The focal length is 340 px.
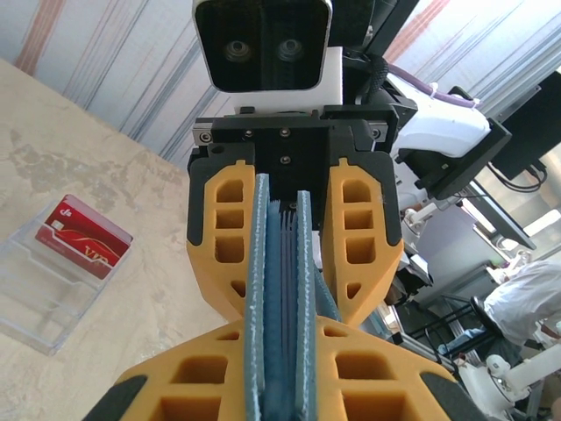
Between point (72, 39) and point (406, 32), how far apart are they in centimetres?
62.6

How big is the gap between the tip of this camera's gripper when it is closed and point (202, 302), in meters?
0.46

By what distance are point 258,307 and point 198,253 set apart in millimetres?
66

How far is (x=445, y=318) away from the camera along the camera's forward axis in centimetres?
298.9

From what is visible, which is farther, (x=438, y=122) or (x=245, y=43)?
(x=438, y=122)

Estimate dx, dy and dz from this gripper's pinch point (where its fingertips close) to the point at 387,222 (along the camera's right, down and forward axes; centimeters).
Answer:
(4.1, -2.9, 3.6)

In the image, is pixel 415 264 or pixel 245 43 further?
pixel 415 264

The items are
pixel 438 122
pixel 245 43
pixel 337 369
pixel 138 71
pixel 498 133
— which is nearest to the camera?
pixel 337 369

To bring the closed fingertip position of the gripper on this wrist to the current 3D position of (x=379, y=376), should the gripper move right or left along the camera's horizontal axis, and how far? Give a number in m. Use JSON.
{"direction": "right", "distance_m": 0.021}

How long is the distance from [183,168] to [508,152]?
0.79m

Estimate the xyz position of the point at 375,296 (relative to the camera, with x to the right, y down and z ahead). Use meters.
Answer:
(0.035, 0.032, 0.122)

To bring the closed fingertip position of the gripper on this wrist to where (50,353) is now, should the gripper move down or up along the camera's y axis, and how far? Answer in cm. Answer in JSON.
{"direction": "down", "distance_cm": 11.2}

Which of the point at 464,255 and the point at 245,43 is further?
the point at 464,255

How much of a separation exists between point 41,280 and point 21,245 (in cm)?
4.9

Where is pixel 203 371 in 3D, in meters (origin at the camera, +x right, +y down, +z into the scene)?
(-0.016, 0.035, 0.074)

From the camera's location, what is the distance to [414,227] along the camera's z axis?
1445mm

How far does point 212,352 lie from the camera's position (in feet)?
0.24

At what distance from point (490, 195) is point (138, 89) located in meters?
0.89

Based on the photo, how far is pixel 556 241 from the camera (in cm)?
308.0

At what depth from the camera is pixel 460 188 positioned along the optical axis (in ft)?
1.58

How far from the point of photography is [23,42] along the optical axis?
2.000ft

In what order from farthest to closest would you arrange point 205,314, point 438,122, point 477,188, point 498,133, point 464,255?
point 464,255 > point 477,188 > point 205,314 > point 498,133 > point 438,122

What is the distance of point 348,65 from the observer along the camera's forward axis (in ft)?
0.75

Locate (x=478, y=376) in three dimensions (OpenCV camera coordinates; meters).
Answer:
(0.560, 0.469, 0.941)

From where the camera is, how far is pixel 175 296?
1.626 feet

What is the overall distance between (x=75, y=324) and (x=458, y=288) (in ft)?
11.18

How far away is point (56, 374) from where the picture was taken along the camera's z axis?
1.090 ft
